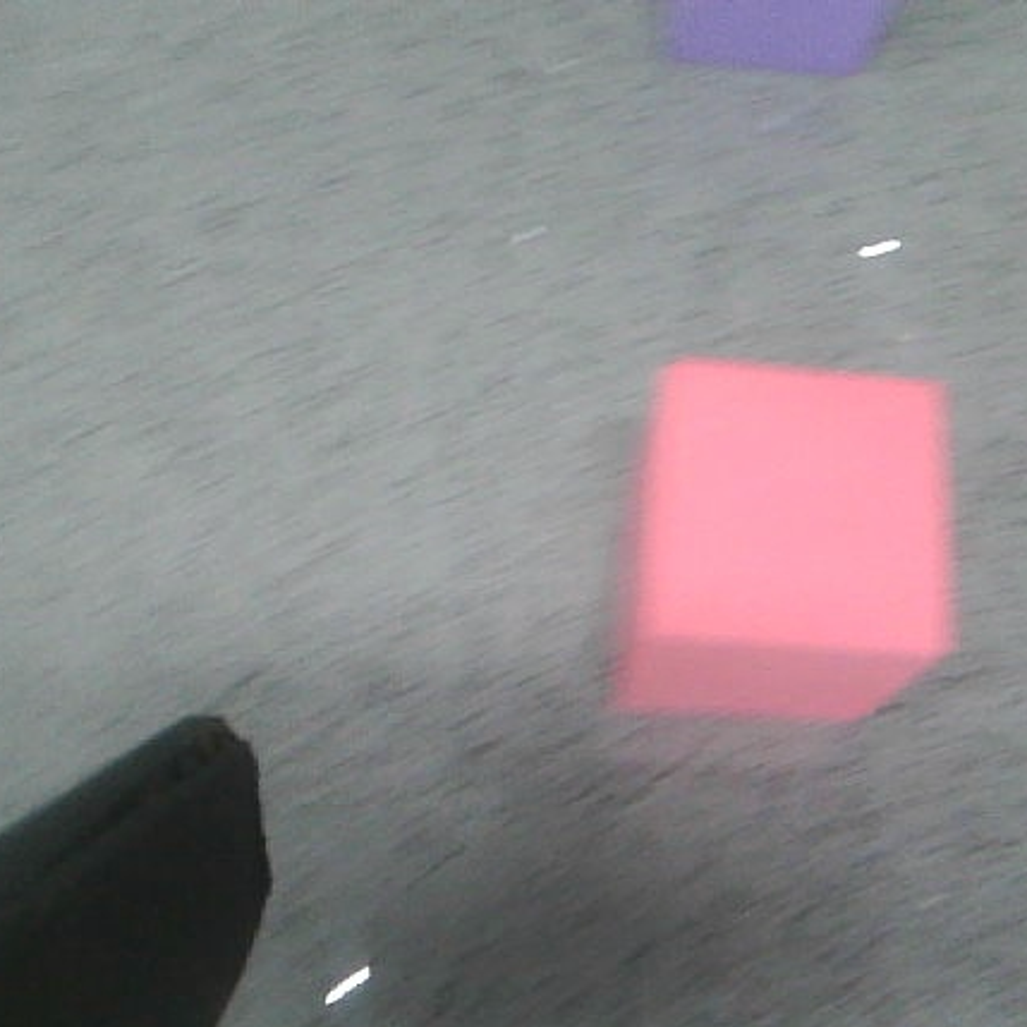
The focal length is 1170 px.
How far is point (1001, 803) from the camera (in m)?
0.28
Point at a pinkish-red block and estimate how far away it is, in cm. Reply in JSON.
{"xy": [791, 539], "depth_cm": 23.7}
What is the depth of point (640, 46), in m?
0.36
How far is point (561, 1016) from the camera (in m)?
0.25
